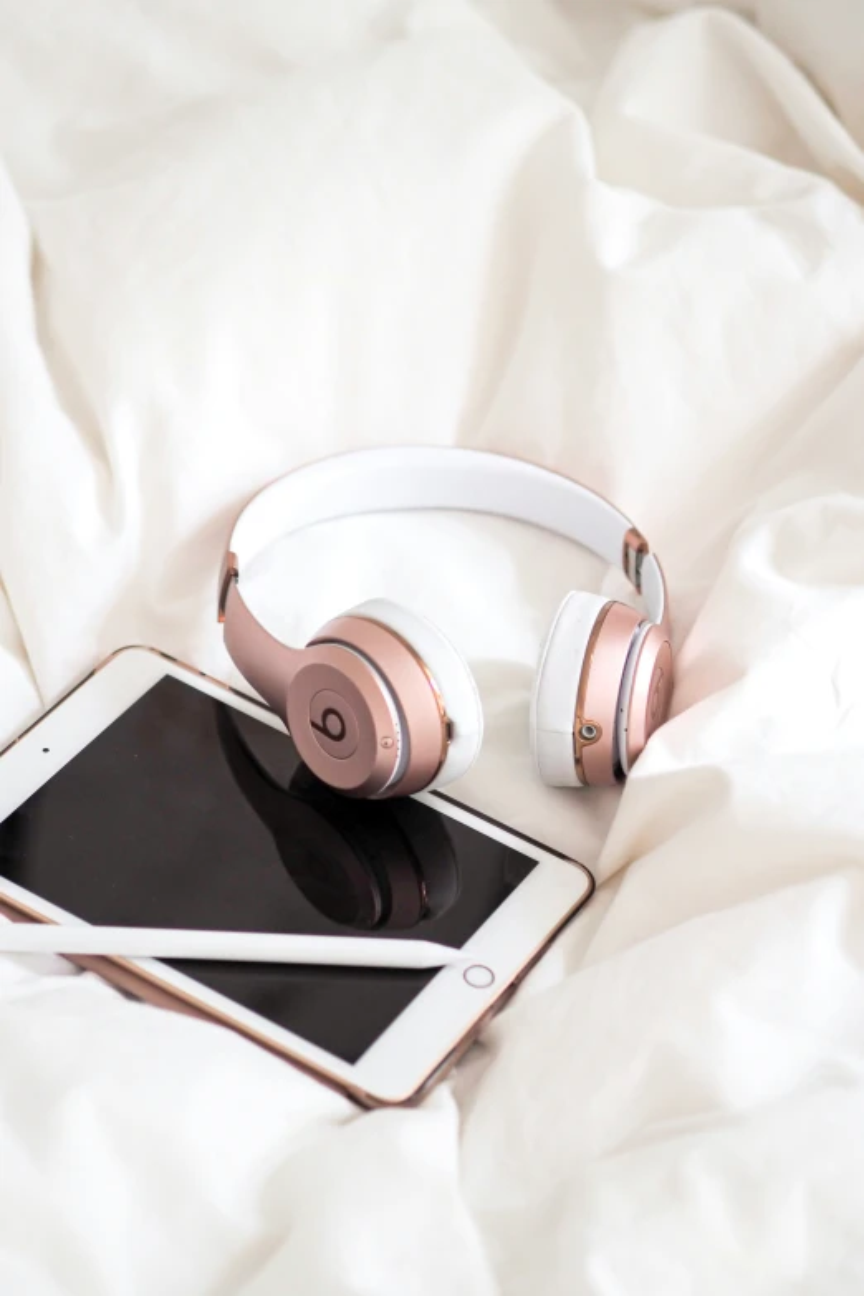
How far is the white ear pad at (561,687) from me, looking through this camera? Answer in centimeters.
77.7 cm
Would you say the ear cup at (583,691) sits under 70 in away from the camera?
yes
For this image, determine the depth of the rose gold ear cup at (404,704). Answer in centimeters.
75.3 cm
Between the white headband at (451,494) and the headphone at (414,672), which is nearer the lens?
the headphone
